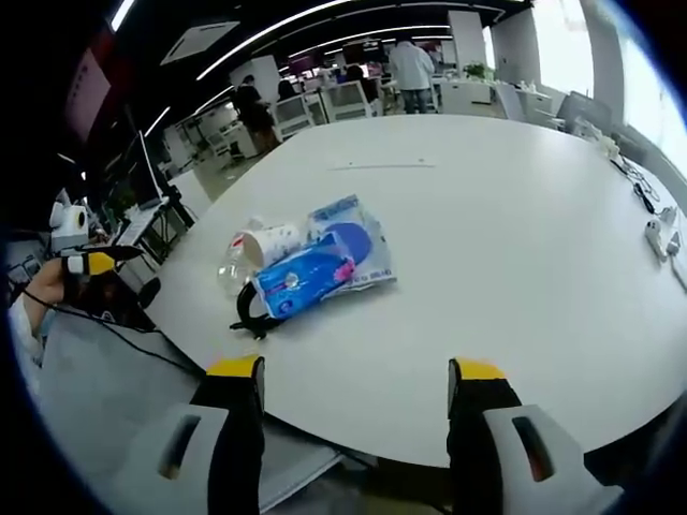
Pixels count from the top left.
Lengthwise, the blue packet at <292, 284> comes in at around 13cm.
From the lens, the paper cup is about 32cm away.
